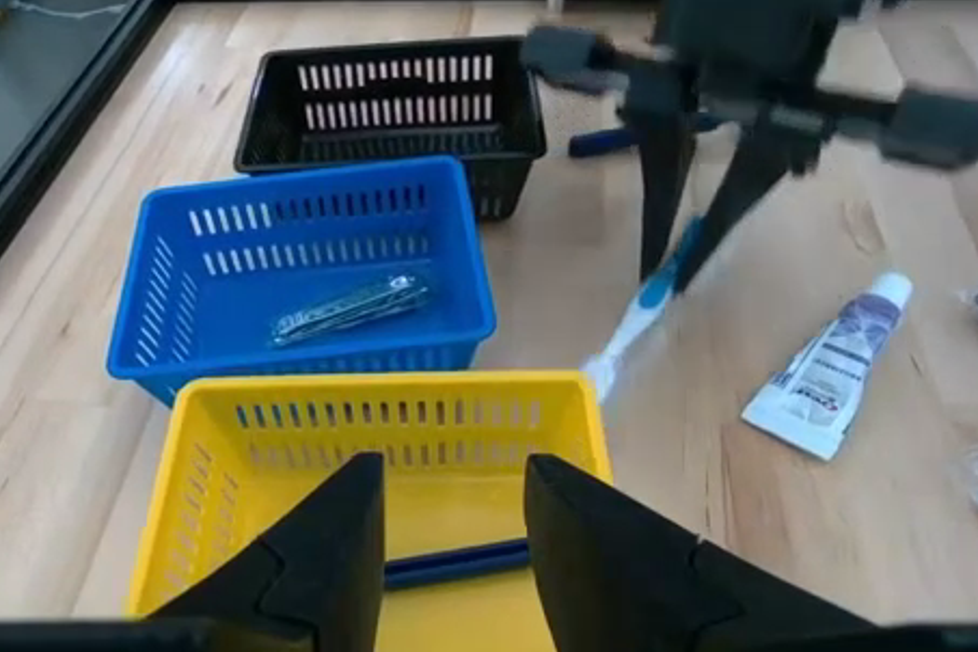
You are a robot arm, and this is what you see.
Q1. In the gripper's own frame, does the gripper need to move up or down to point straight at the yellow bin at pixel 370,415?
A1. Down.

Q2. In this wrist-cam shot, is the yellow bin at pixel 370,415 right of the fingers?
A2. No.

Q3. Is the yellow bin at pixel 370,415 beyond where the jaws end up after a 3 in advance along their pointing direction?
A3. Yes.

